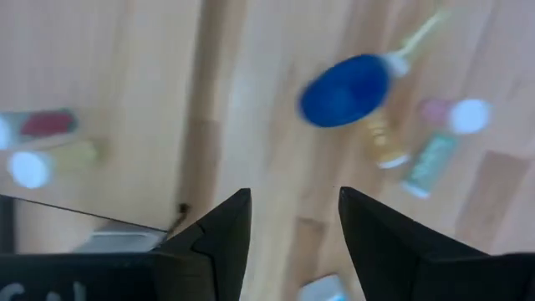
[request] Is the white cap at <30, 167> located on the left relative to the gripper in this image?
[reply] yep
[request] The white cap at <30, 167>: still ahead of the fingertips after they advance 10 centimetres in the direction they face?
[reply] nope
